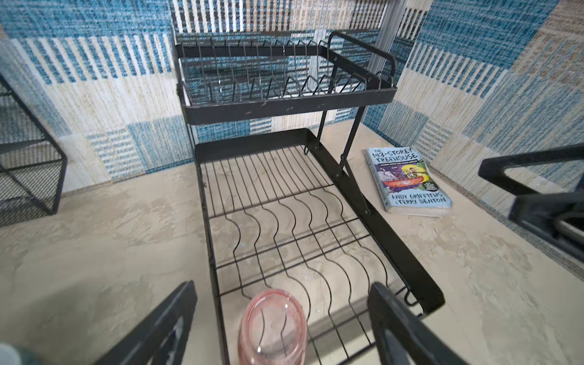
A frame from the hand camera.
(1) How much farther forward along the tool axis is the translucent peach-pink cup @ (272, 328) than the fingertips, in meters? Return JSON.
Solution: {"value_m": 0.047}
